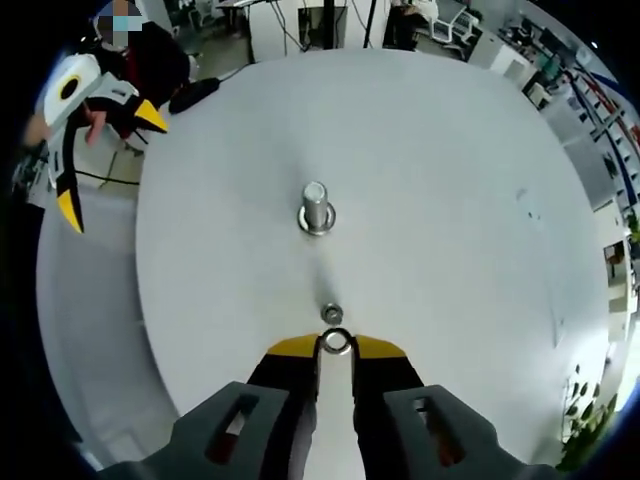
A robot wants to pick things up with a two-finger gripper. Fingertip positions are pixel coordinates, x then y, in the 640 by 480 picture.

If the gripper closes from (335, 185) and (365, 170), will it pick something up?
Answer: No

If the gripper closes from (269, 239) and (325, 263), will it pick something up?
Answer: No

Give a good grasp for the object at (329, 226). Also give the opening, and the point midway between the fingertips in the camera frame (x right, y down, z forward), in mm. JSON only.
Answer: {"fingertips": [[292, 210], [339, 208]], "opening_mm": 41, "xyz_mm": [-10, -31, 180]}

